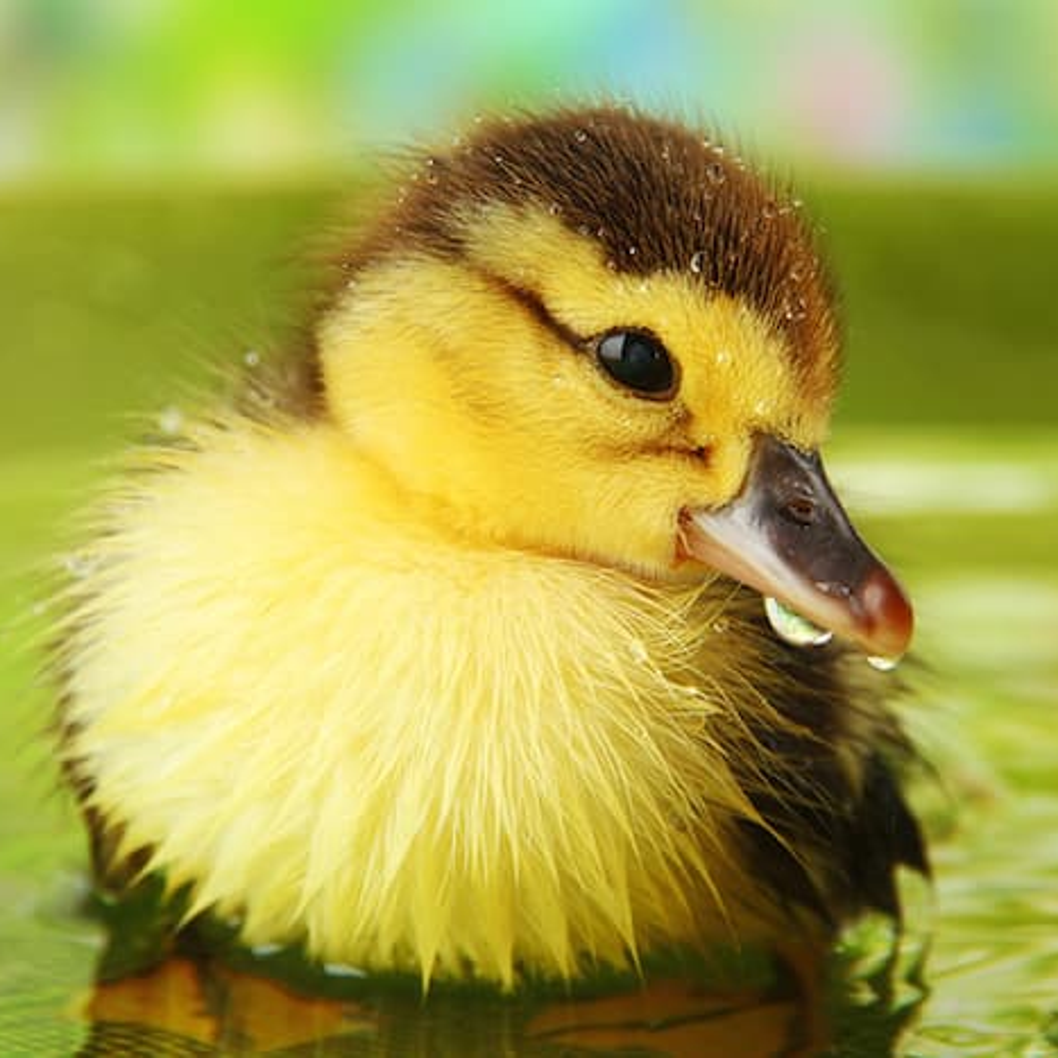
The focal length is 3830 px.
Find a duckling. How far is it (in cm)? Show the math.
Position in the image: (510, 590)
Edges: (266, 943), (782, 195)
Size in the image = sqrt((782 - 266)^2 + (943 - 195)^2) = 909 px
Physical size: about 7.2 cm
Depth = focal length * physical size / size in the image = 3830 * 7.2 / 909 = 30.3 cm
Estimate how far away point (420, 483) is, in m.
0.31
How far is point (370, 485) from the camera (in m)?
0.31
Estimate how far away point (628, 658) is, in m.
0.30
